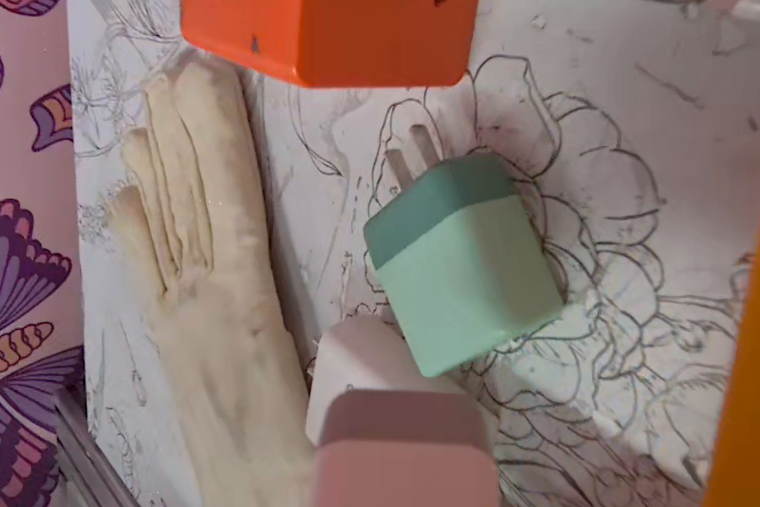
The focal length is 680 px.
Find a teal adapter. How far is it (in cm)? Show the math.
Location: (454, 246)
Edges: (377, 273), (523, 207)
Apparent size = √((523 - 377)² + (273 - 207)²) = 160 px
True size ≈ 4.4 cm
Depth = focal length · true size / apparent size = 680 · 4.4 / 160 = 18.7 cm
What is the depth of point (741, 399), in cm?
10.0
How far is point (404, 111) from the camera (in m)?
0.217
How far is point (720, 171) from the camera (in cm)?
14.6
